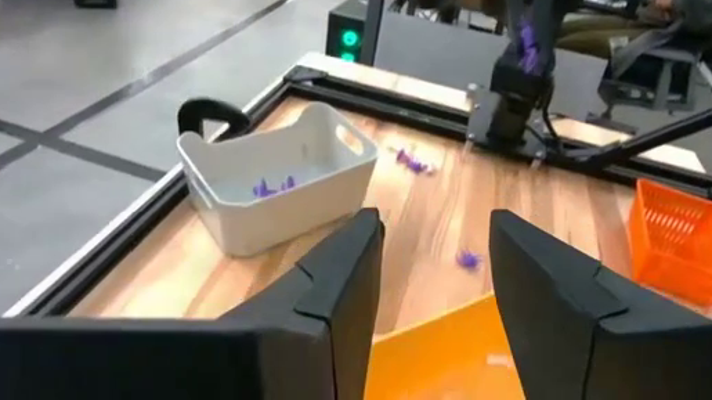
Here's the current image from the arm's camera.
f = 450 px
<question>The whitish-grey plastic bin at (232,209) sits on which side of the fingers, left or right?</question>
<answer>Left.</answer>
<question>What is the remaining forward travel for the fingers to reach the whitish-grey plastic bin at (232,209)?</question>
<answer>27.6 cm.</answer>
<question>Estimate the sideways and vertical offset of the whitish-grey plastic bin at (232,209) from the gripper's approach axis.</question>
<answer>16.6 cm to the left, 13.5 cm down.</answer>
